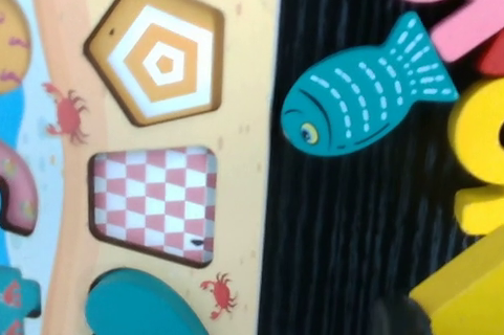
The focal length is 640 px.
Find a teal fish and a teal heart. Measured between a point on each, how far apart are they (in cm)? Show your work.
Teal fish: pixel (364, 93), depth ≈ 14.7 cm
Teal heart: pixel (143, 330), depth ≈ 17.4 cm
Difference across the image ≈ 8.3 cm
Depth difference = 17.4 - 14.7 = 2.7 cm
Distance = √(difference across the image² + depth difference²) = √(8.3² + 2.7²) = 8.7 cm
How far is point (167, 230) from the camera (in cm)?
17.4
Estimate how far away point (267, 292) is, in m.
0.18
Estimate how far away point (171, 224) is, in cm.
17.3
